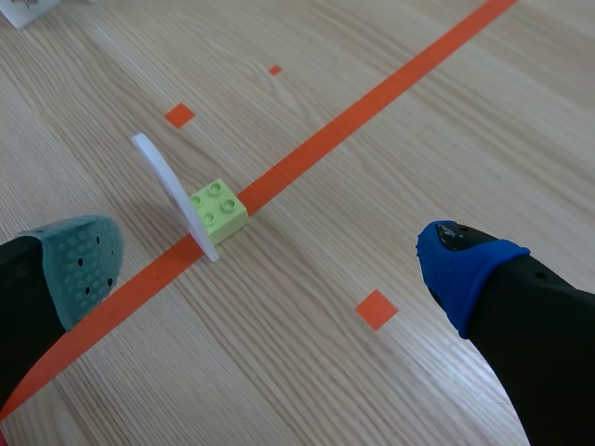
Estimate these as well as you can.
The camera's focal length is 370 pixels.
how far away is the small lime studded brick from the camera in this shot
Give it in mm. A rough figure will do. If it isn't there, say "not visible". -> About 235 mm
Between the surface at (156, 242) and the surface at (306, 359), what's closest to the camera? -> The surface at (306, 359)
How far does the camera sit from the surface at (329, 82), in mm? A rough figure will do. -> About 305 mm
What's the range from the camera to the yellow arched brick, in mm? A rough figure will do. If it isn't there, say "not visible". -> not visible
